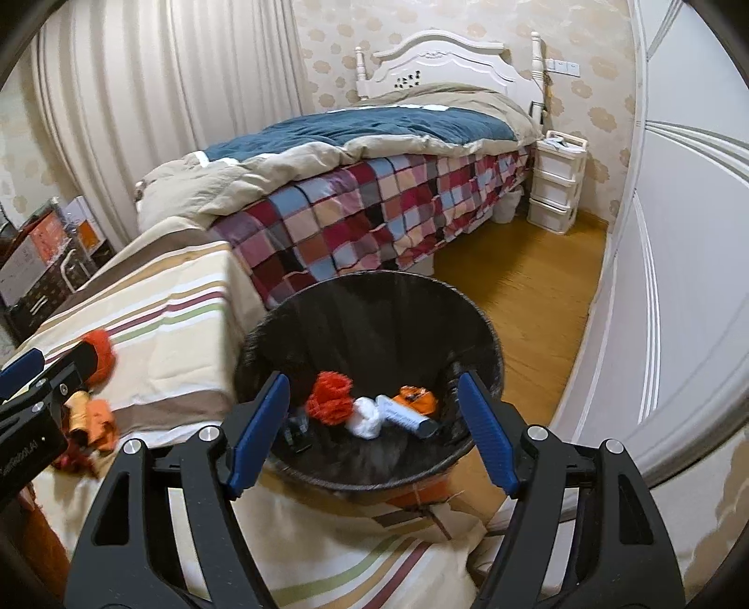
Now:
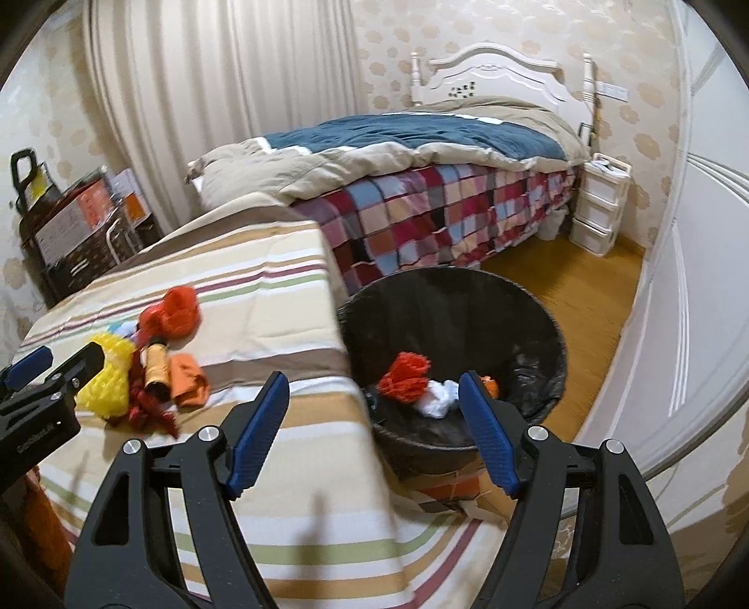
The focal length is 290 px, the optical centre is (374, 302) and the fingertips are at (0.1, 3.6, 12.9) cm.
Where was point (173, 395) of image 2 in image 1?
[90, 442]
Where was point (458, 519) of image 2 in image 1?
[404, 543]
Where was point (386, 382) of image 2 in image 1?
[312, 403]
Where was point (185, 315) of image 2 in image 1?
[99, 359]
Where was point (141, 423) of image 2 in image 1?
[72, 468]
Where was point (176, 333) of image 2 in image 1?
[93, 379]
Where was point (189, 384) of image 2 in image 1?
[100, 431]
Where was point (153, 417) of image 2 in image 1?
[80, 462]
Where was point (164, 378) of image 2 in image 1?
[83, 425]
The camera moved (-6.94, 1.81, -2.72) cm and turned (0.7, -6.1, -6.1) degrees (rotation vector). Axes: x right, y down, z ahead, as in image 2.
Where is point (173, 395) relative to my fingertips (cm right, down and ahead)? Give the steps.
Match in image 1: (90, 442)
Lens distortion: too large to triangulate
Depth ≈ 16.8 cm
Right of the camera ≈ -14.9 cm
Down from the camera ≈ 6.9 cm
From the fingertips = (right, down, depth) − fingertips = (-14.9, 6.9, 16.8) − (0.1, 3.6, 12.9) = (-15.0, 3.3, 3.9) cm
If I closed now, would that point be between the fingertips? no
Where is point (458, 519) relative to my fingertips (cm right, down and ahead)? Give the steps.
Match in image 1: (404, 543)
Lens distortion: too large to triangulate
Depth ≈ 24.0 cm
Right of the camera ≈ 9.1 cm
Down from the camera ≈ 23.6 cm
From the fingertips = (right, down, depth) − fingertips = (9.1, 23.6, 24.0) − (0.1, 3.6, 12.9) = (9.0, 20.0, 11.1) cm
If I closed now, would that point be between the fingertips? no
